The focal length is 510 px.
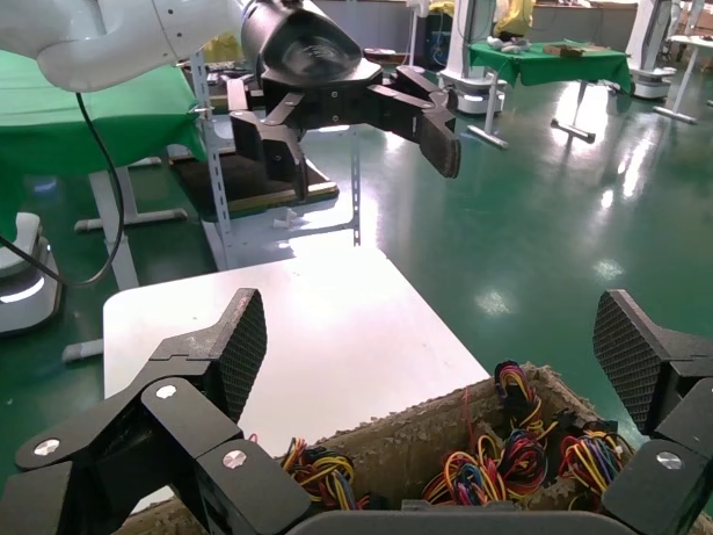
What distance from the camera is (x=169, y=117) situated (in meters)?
1.357

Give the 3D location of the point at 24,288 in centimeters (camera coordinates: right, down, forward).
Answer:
(-107.4, 6.8, 172.5)

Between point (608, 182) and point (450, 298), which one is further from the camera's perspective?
point (608, 182)

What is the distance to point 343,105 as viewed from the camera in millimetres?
367

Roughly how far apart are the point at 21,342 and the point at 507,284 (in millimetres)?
1788

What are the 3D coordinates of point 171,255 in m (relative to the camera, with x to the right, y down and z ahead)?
(-0.788, -0.049, 2.233)

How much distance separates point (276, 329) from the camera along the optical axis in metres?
0.943

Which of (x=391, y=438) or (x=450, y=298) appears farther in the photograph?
(x=450, y=298)

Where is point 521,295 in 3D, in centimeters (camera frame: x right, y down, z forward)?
(68.4, 11.5, 204.7)

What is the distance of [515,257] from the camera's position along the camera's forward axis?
2.289 meters

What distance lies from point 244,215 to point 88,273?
72.8cm

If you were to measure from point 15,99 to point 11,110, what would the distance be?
118mm

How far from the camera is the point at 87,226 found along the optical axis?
236.3 centimetres

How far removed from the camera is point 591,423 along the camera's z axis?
414mm

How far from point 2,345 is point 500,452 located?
6.069 ft

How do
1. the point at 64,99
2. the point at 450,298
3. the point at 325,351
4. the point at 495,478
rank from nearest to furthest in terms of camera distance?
1. the point at 495,478
2. the point at 325,351
3. the point at 64,99
4. the point at 450,298

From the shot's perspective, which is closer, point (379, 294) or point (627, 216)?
point (379, 294)

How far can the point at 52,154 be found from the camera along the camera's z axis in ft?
4.390

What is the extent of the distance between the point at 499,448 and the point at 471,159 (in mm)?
3076

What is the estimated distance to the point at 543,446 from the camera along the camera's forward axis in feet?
1.375

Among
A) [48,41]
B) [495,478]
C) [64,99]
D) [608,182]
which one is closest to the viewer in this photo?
[495,478]

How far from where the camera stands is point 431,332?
0.915 metres

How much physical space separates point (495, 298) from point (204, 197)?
1.183 meters
